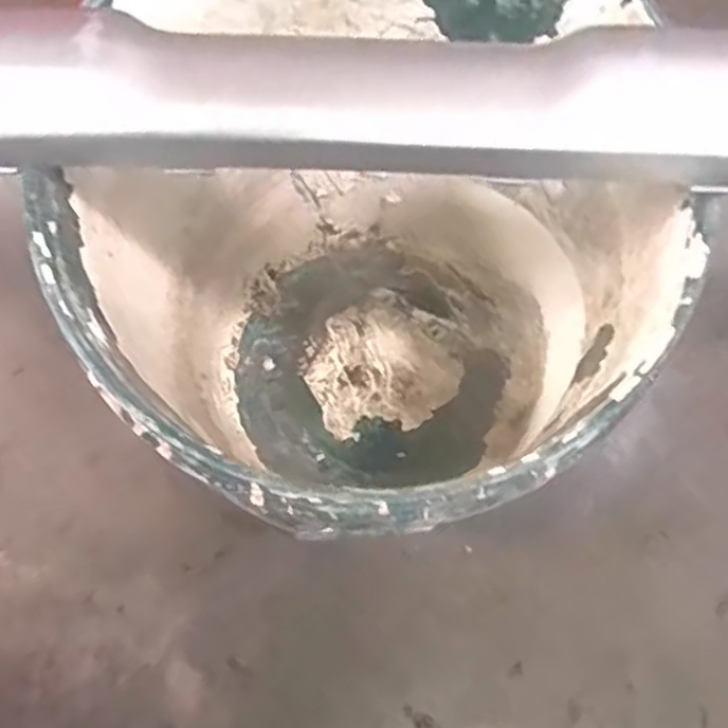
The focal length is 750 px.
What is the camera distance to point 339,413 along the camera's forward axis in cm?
63.3

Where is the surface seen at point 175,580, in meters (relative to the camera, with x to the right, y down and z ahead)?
(-0.151, 0.174, 0.595)

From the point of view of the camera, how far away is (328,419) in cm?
63.2

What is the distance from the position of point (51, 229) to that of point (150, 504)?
12.58 inches

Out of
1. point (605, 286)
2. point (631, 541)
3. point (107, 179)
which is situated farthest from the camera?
point (631, 541)

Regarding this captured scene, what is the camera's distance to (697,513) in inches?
24.48

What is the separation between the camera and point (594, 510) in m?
0.624

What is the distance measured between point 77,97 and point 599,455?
485 millimetres

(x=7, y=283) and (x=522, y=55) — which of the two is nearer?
(x=522, y=55)

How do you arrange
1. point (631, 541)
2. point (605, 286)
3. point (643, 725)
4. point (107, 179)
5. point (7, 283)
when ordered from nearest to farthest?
1. point (107, 179)
2. point (605, 286)
3. point (643, 725)
4. point (631, 541)
5. point (7, 283)

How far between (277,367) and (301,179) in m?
0.158

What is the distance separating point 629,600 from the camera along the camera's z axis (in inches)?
23.73

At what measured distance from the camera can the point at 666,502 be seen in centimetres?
62.7

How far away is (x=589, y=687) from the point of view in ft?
1.903

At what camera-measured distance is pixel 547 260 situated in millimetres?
585

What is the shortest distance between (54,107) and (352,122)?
0.117m

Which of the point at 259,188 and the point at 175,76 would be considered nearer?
the point at 175,76

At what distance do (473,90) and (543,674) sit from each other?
1.519 feet

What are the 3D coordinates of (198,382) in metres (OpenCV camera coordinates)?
(-0.119, 0.015, 0.555)

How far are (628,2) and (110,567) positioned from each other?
0.520 m

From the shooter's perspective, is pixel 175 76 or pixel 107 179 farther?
pixel 107 179

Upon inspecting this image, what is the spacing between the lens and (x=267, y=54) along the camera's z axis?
1.070 ft

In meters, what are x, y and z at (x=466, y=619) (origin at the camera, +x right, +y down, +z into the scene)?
(0.084, 0.210, 0.597)
